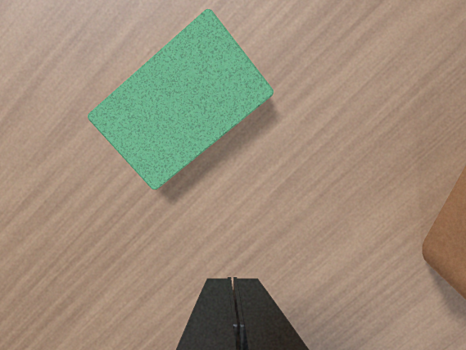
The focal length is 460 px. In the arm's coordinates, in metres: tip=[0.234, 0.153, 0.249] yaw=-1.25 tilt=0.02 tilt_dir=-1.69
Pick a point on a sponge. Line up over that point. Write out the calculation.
Sponge: pixel (181, 101)
Where the gripper would land: (212, 171)
Gap right in the picture ≈ -0.019 m
Gap up in the picture ≈ 0.048 m
Picture right, in the arm's axes = (cos(yaw), sin(yaw)) = (cos(-1.25), sin(-1.25)) = (0.315, -0.949)
Picture up, in the arm's axes = (-sin(yaw), cos(yaw)) = (0.949, 0.315)
Move = gap right * picture right + gap up * picture up = -0.019 * (0.315, -0.949) + 0.048 * (0.949, 0.315) = (0.040, 0.033) m
Goal = tip + move = (0.234, 0.153) + (0.040, 0.033) = (0.274, 0.186) m
Distance to move = sqrt(0.040^2 + 0.033^2) = 0.052 m
Lined up before moving (within 0.02 m)? 0.052 >= 0.02, so no
